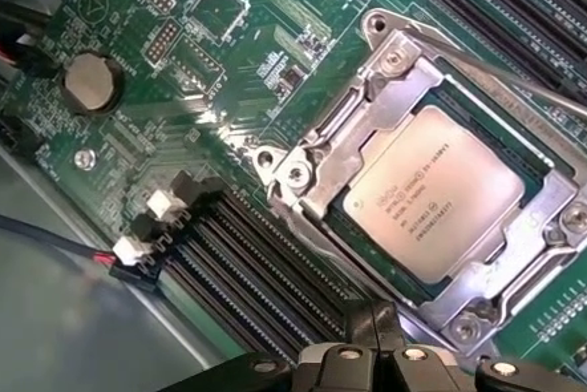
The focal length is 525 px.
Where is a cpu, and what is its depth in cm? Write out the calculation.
Position in the image: (433, 196)
Opposite edges: (380, 246), (478, 140)
Size in the image = sqrt((478 - 380)^2 + (246 - 140)^2) = 144 px
Actual size ≈ 4.3 cm
Distance from the camera = focal length * actual size / size in the image = 525 * 4.3 / 144 = 15.7 cm
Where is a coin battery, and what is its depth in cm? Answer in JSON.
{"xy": [91, 85], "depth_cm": 18.3}
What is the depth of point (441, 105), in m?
0.154
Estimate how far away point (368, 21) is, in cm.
16.3
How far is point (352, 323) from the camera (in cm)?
13.6
